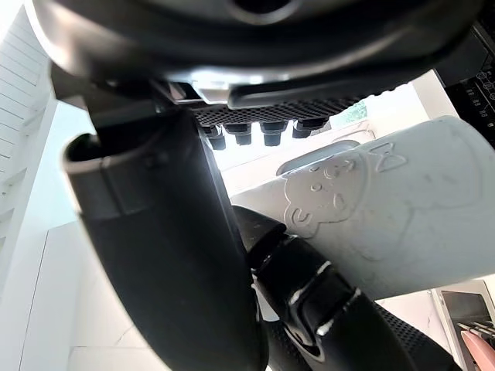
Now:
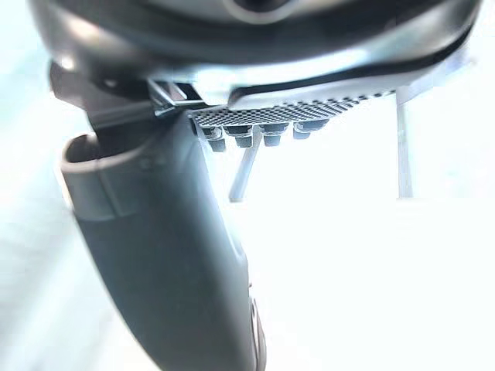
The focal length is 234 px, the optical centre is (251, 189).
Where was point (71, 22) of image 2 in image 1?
on the gripper
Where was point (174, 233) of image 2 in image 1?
on the gripper
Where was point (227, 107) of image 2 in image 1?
on the gripper
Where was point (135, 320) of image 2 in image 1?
on the gripper
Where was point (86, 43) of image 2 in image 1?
on the gripper
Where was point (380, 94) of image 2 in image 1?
on the gripper
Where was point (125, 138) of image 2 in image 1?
on the gripper
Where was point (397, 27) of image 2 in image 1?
on the gripper
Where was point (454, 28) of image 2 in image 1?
on the gripper
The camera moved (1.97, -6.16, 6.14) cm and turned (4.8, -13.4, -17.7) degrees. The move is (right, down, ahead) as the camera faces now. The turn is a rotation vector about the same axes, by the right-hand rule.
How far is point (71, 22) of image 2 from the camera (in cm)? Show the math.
In image 1: it moves with the camera, so can't triangulate
Depth ≈ 4.2 cm
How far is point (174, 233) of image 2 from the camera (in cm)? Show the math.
In image 1: it moves with the camera, so can't triangulate
Depth ≈ 5.7 cm
